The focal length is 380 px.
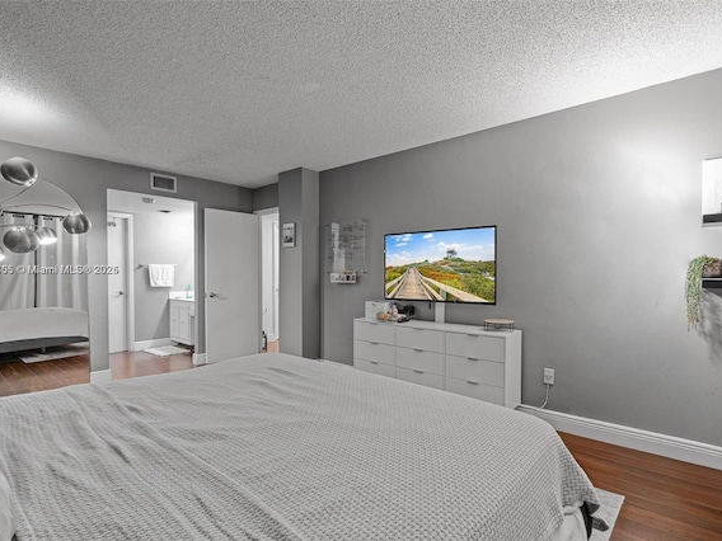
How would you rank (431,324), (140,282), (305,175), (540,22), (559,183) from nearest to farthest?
(540,22) < (559,183) < (431,324) < (305,175) < (140,282)

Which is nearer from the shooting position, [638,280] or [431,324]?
[638,280]

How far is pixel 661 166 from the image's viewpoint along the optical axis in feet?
8.59

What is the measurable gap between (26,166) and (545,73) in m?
2.86

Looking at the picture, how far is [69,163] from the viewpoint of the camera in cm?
404

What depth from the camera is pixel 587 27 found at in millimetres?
2006

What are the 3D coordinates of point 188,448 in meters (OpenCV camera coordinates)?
(-0.56, 0.58, 1.24)

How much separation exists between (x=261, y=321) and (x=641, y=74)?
495 cm

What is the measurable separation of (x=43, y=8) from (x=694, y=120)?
3.77m

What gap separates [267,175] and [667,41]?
4.15 m

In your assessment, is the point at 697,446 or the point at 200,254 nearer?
the point at 697,446

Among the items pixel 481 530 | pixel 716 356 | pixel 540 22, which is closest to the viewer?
pixel 481 530

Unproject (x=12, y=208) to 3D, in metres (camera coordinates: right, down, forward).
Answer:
(-3.27, -0.58, 3.61)

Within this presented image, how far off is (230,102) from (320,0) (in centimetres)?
130

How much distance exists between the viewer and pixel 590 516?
1474 millimetres

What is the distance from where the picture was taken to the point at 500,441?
1.30 metres

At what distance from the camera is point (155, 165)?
14.9 feet

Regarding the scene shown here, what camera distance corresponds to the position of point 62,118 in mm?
3123

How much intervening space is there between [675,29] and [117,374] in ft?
19.6

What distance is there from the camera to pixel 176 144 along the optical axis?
377cm

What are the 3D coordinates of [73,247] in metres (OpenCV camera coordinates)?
(-2.99, -0.24, 4.01)

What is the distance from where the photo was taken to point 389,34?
6.85ft

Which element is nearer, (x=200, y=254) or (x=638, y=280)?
(x=638, y=280)
